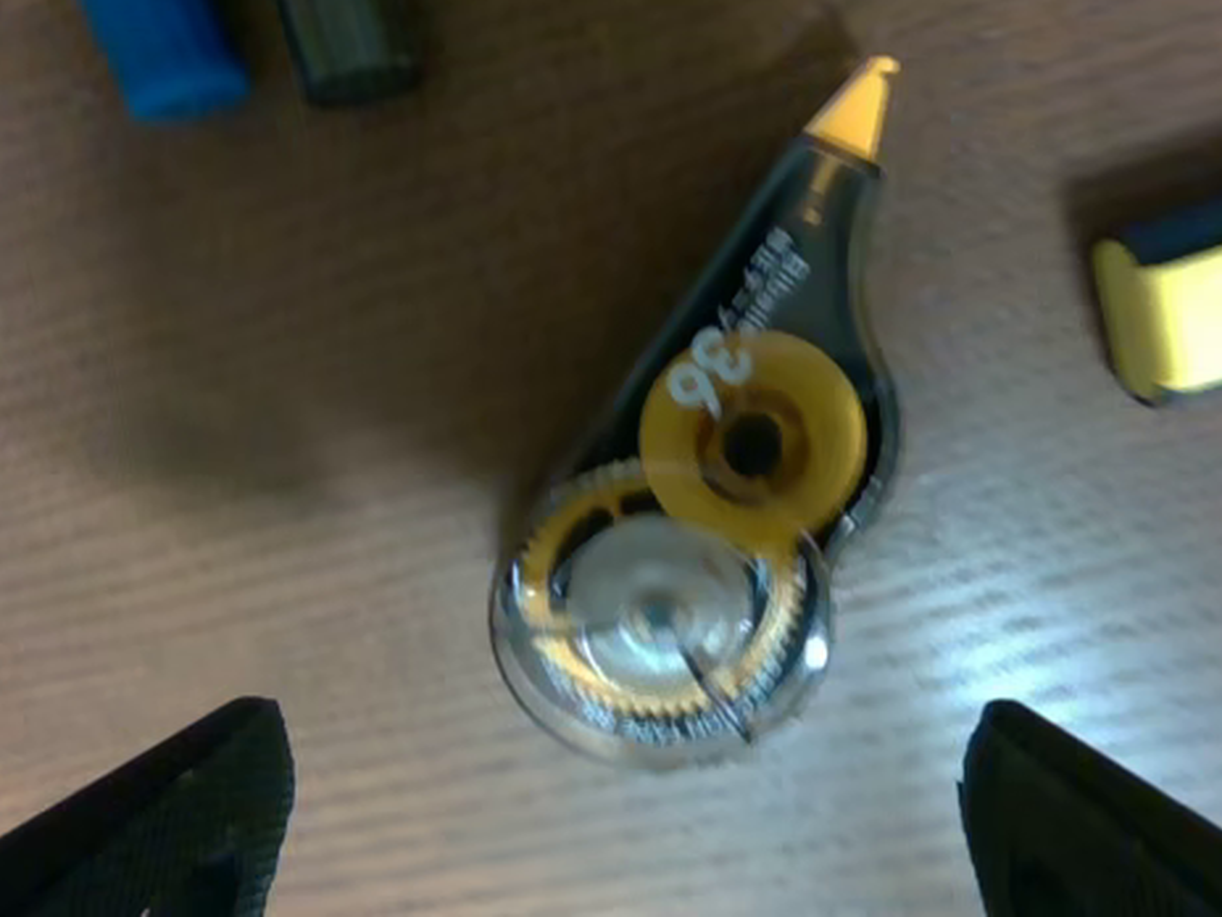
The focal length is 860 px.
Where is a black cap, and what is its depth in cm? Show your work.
Position in the image: (346, 11)
Edge pixels: (288, 41), (413, 22)
Size in pixels = √((413 − 288)² + (41 − 22)²) = 126 px
True size ≈ 1.4 cm
Distance = focal length × true size / size in pixels = 860 × 1.4 / 126 = 9.6 cm
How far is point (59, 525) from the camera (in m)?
0.132
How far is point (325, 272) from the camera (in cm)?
11.9
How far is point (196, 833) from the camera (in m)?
0.077
